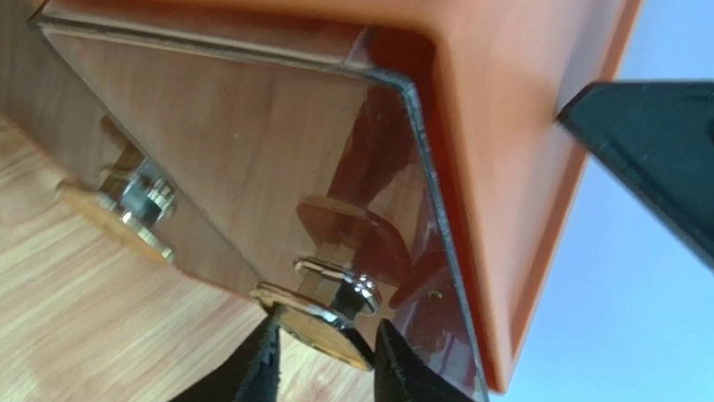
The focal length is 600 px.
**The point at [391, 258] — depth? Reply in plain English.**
The point at [391, 258] sits about 123 millimeters away.

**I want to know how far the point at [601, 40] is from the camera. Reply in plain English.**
About 210 millimeters from the camera.

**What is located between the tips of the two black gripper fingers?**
A round knob

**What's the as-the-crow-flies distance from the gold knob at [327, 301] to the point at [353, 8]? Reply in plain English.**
Just about 77 millimeters.

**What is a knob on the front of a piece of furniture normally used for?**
It is normally gripped to pull open or push closed a door or drawer.

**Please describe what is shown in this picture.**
A gripper with black fingers is positioned at a round knob on the glossy brown front of an orange-brown piece of furniture, with a second knob nearby.

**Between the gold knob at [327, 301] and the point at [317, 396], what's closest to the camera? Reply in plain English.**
The gold knob at [327, 301].

